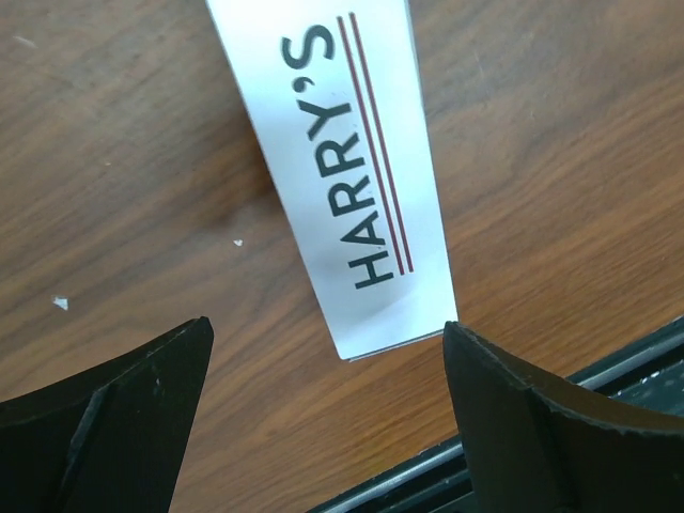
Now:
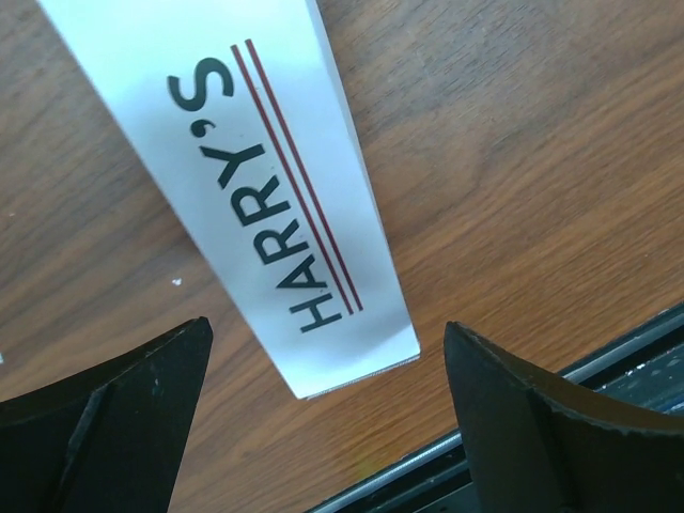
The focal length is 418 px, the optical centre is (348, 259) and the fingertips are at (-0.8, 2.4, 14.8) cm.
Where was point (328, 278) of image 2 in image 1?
[387, 235]
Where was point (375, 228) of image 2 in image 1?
[433, 191]
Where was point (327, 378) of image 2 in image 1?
[372, 340]
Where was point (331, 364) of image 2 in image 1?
[378, 326]
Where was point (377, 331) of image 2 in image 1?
[424, 294]
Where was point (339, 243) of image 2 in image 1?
[400, 202]
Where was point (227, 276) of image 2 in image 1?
[298, 225]
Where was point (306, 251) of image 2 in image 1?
[371, 207]
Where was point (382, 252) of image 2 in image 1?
[436, 216]
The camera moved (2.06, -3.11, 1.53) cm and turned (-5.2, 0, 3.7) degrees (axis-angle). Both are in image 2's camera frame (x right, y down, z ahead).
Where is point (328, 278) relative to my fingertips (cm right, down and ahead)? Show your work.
Match in image 1: (387, 235)
Lens distortion: small
Without the rotation = (387, 235) rotated by (5.2, 0, -3.7) degrees = (384, 194)
Shift in y = 194 - 278 = -84 px
Pixels from centre = 194 - 259 = -65 px
Depth = (focal length · move down - pixels from centre · move ahead) / shift = (418 · (-3.11) - (-65) · 1.53) / (-84) = (-1299.98 - (-99.45)) / (-84) = -1200.53 / (-84) = 14.3 cm
Right of the camera = (x - centre x) · depth / focal length = (328 - 348) · 14.3 / 418 = -0.7 cm
Down from the camera = (y - centre y) · depth / focal length = (278 - 259) · 14.3 / 418 = 0.7 cm
Offset = (right, down, depth) - fingertips = (-0.7, 0.7, 14.3) - (-0.8, 2.4, 14.8) = (0.1, -1.7, -0.5) cm
Would the fingertips close on that exact spot? maybe
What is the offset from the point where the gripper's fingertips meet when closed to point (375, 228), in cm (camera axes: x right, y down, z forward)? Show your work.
Match in image 1: (433, 191)
Lens distortion: small
Without the rotation = (433, 191) rotated by (5.2, 0, -3.7) degrees = (429, 146)
Shift in y = 146 - 228 = -82 px
Pixels from centre = 146 - 259 = -113 px
Depth = (focal length · move down - pixels from centre · move ahead) / shift = (418 · (-3.11) - (-113) · 1.53) / (-82) = (-1299.98 - (-172.89)) / (-82) = -1127.09 / (-82) = 13.7 cm
Right of the camera = (x - centre x) · depth / focal length = (375 - 348) · 13.7 / 418 = 0.9 cm
Down from the camera = (y - centre y) · depth / focal length = (228 - 259) · 13.7 / 418 = -1.0 cm
Offset = (right, down, depth) - fingertips = (0.9, -1.0, 13.7) - (-0.8, 2.4, 14.8) = (1.7, -3.4, -1.1) cm
Would the fingertips close on that exact spot? no
